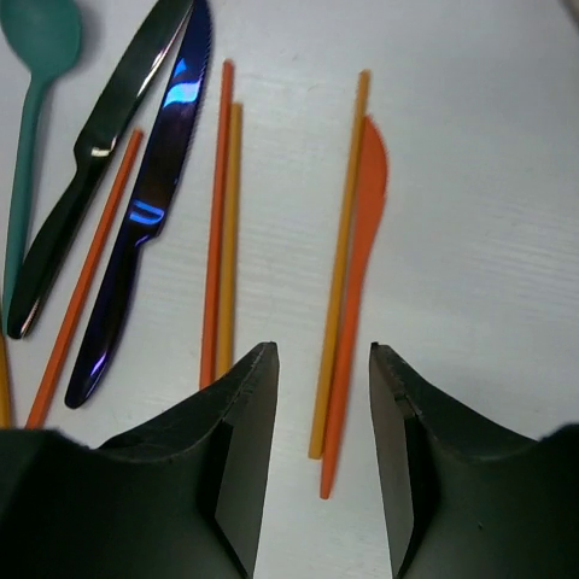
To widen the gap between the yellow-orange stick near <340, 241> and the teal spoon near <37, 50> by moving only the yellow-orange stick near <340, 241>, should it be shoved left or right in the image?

right

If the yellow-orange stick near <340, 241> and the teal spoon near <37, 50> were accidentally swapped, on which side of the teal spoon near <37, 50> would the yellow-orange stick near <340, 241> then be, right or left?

left

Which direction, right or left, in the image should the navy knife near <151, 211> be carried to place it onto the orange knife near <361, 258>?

right

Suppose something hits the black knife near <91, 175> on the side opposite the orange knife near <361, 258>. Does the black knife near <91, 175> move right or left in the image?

right

